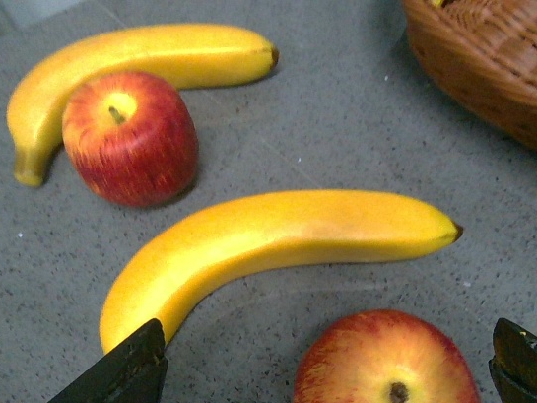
Along the gripper's pointing direction, how far is the fingertip plane from the apple at (387, 401)? Measure in cm.
Around 0.7 centimetres.
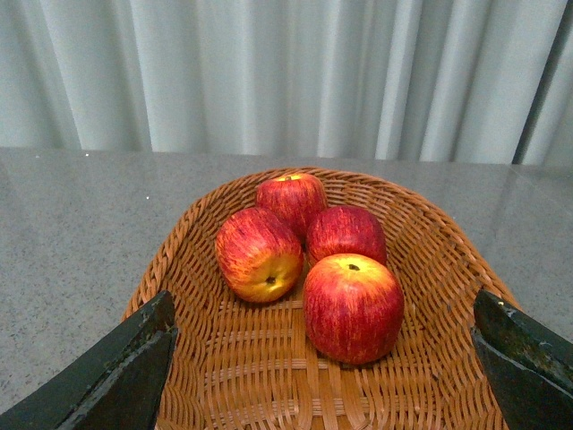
Along the gripper's pointing direction, how far is the fingertip plane from the apple basket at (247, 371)? Measure in cm.
Around 8.0 centimetres.
